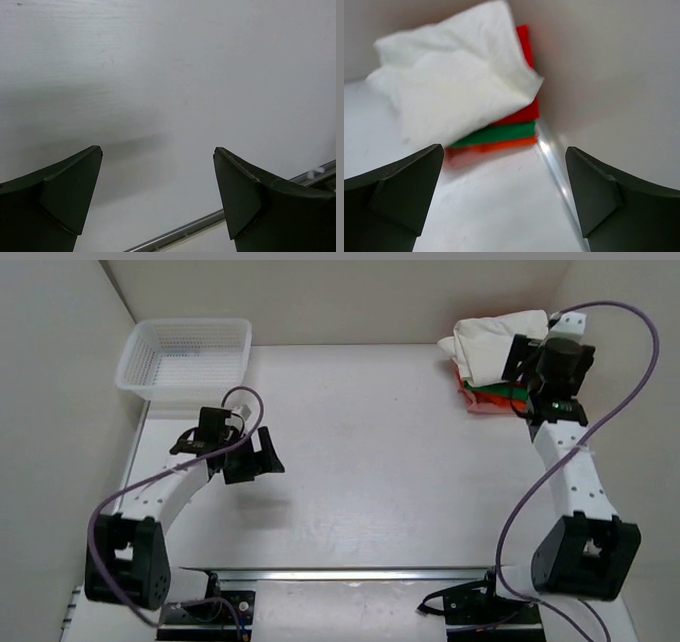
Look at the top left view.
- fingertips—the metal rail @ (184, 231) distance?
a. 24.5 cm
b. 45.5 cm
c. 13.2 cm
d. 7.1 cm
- a
